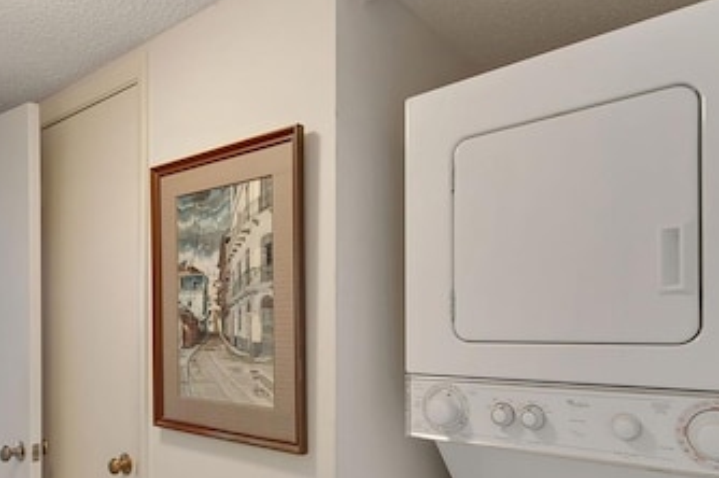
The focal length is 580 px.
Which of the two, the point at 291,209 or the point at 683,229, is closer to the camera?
the point at 683,229

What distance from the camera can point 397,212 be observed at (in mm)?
1472

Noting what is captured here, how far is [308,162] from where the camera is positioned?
132 cm

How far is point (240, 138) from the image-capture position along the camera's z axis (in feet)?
4.75

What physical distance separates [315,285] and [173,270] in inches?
18.7

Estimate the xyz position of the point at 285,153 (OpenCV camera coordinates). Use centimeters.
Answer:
(-17, -18, 132)

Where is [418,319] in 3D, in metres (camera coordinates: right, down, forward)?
(0.11, 0.17, 1.19)

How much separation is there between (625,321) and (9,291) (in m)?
1.82

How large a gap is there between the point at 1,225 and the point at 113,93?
2.02 feet

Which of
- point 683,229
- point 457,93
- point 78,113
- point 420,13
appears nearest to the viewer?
point 683,229

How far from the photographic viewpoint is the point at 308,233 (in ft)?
4.28

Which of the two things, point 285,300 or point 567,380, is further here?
point 285,300

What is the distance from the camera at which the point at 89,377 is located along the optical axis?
5.86 ft

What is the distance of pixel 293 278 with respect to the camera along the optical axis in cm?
128

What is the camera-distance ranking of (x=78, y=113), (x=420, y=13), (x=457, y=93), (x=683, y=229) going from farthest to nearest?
(x=78, y=113)
(x=420, y=13)
(x=457, y=93)
(x=683, y=229)

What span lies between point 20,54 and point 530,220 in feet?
5.26

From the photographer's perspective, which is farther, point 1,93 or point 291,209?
point 1,93

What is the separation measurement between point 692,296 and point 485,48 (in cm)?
109

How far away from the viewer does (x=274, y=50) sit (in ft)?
4.67

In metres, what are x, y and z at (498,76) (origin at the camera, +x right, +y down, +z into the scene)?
(0.24, -0.29, 1.16)

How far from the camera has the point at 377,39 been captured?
146 centimetres

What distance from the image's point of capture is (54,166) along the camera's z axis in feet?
6.62

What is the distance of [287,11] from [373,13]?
0.20m
